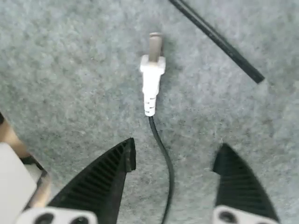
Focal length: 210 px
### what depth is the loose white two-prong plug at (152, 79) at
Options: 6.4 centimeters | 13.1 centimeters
13.1 centimeters

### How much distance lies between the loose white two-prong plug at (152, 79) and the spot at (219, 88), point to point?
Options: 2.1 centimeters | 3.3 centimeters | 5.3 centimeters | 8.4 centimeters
5.3 centimeters

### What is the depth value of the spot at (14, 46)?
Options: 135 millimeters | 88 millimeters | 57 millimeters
135 millimeters

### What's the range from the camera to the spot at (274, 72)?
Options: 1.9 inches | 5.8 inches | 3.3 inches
5.8 inches

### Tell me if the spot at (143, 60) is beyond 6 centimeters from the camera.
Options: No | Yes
Yes

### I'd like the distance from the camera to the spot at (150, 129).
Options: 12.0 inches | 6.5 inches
6.5 inches

